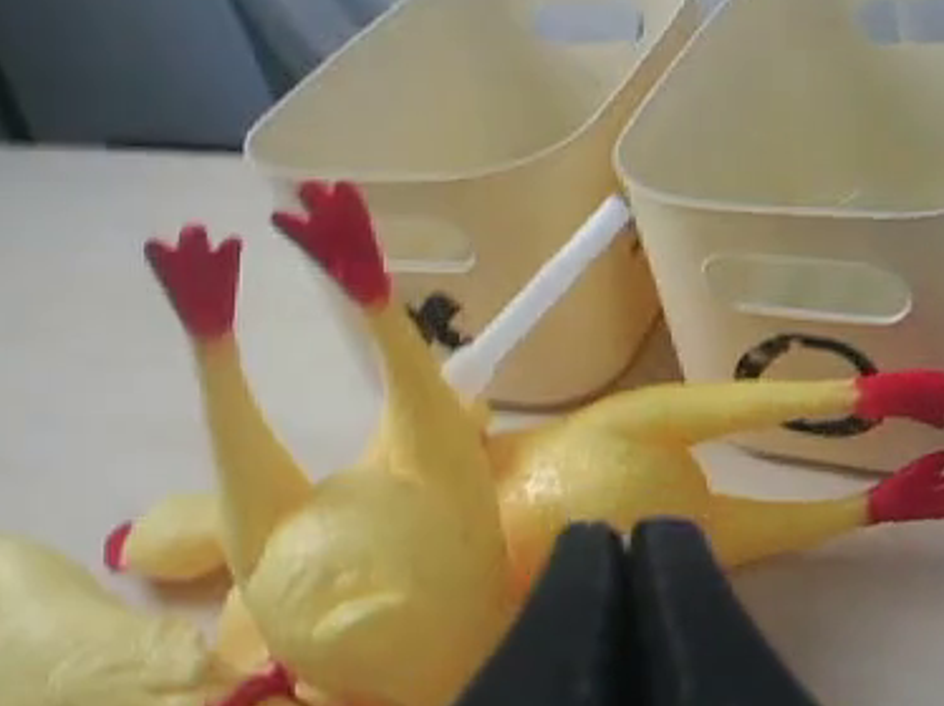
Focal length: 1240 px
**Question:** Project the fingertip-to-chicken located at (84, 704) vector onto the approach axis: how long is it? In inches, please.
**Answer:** 9.1 in

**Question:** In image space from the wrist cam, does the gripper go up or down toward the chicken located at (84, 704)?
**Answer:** down

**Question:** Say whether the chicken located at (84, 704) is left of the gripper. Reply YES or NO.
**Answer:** YES

